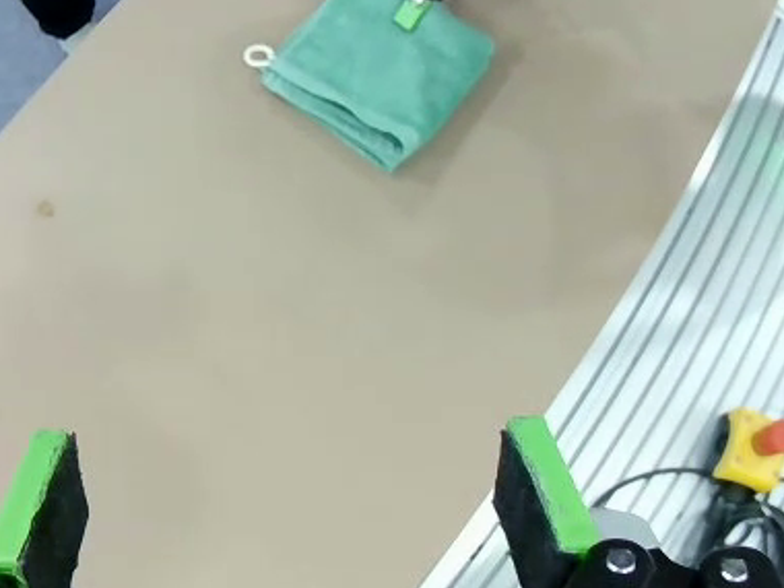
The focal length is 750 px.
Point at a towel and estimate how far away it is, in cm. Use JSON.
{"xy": [382, 85], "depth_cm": 71.5}
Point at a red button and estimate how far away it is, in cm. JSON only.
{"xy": [776, 440], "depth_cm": 64.6}
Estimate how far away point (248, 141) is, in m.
0.726
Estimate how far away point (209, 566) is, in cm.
62.1
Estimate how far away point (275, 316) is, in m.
0.679
